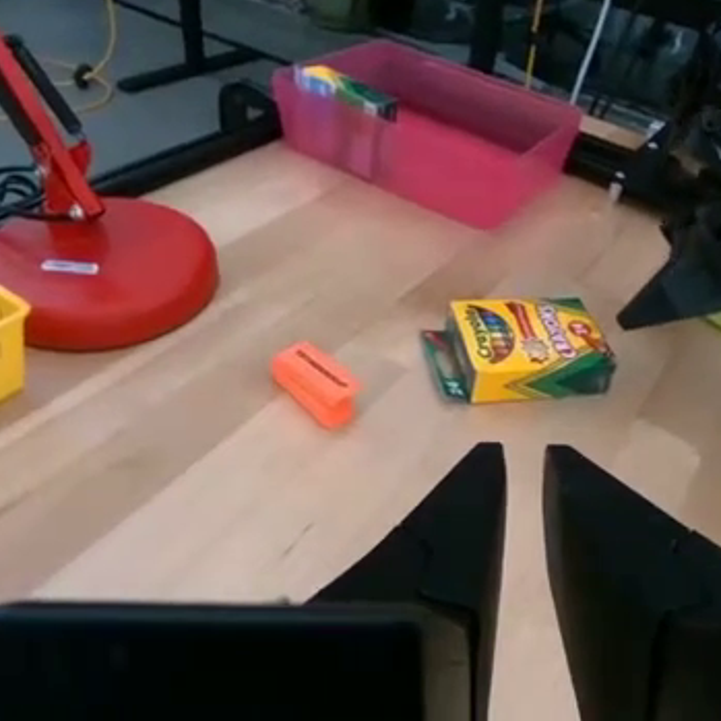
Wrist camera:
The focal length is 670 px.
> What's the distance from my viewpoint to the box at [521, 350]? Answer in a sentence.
The box at [521, 350] has a depth from the camera of 42.9 cm.
